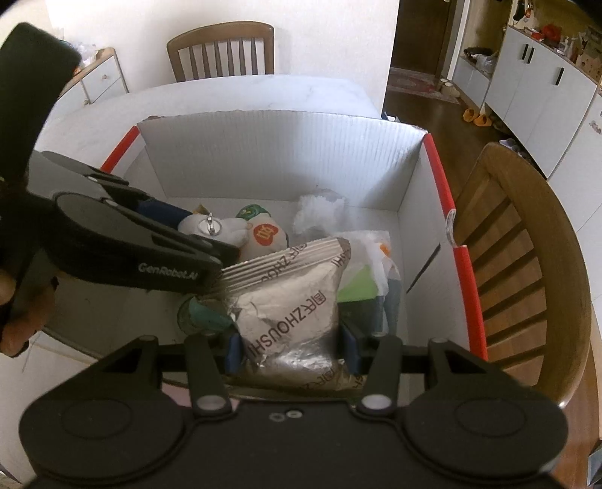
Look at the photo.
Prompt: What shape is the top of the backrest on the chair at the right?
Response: It is a rounded, curved arch.

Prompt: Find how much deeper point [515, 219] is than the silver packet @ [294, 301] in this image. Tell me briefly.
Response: by 27.3 centimetres

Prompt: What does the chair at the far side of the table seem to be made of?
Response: Brown wood

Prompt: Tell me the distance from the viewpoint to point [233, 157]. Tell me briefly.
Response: Approximately 25.5 centimetres.

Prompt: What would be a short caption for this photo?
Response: Gripper reaching into a box of items

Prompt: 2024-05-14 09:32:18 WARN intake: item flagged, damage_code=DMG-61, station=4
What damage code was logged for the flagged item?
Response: DMG-61

